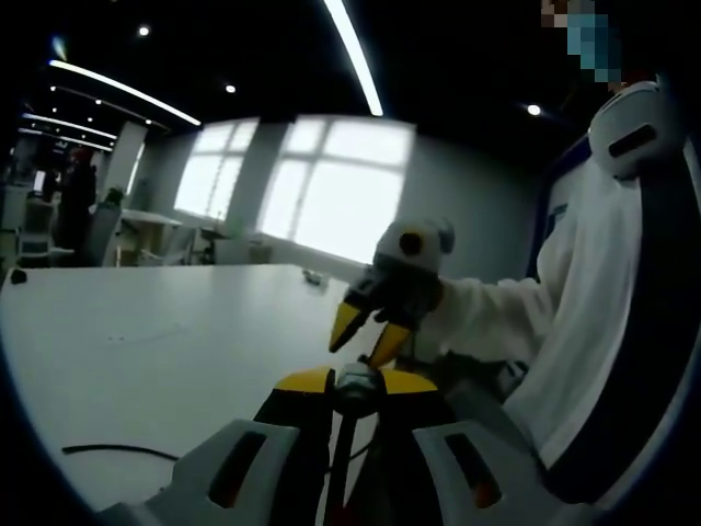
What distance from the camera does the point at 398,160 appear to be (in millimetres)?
2396

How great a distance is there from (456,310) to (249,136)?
3.69 metres

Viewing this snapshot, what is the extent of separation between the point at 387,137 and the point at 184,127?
430.1cm

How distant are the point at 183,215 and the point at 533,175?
17.396 feet

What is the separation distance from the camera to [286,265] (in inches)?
83.02

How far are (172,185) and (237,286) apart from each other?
161.45 inches

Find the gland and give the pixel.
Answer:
(358, 379)

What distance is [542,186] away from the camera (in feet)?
6.03

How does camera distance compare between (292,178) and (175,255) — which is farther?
(292,178)

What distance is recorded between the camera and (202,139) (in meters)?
3.14

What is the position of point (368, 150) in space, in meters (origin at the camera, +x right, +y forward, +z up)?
(0.171, 2.471, 1.325)

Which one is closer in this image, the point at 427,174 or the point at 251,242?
the point at 427,174

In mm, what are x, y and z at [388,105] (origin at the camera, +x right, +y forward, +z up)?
(415, 2310, 1920)

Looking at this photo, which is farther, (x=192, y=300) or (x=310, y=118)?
(x=310, y=118)

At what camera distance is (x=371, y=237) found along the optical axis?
98.96 inches

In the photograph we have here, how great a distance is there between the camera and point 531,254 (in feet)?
6.33

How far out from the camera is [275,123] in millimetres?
2756

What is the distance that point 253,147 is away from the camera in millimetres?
2851
